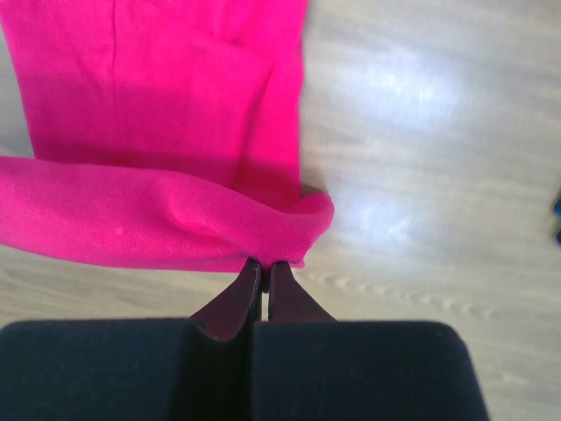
Measured from the camera, the cloth at (167,220) is 0.146 metres away.
Of the spot at (63,18) and the spot at (347,388), the one sitting further away is the spot at (63,18).
The spot at (195,95) appears at a camera distance of 0.273 metres.
